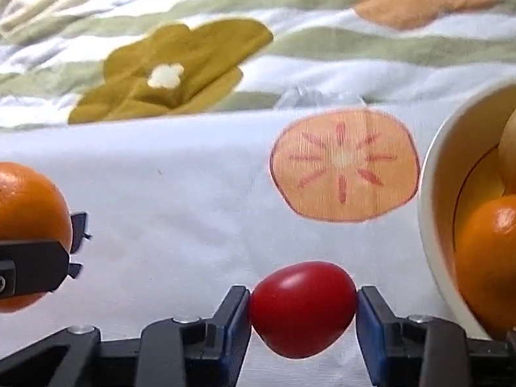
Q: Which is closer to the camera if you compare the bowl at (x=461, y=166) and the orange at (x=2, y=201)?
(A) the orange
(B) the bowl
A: (A) the orange
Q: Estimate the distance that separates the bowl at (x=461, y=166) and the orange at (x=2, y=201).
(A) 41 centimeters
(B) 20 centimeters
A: (B) 20 centimeters
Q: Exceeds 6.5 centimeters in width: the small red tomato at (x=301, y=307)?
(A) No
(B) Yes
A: (A) No
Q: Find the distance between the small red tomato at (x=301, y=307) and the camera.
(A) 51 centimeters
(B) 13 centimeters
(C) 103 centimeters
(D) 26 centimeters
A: (B) 13 centimeters
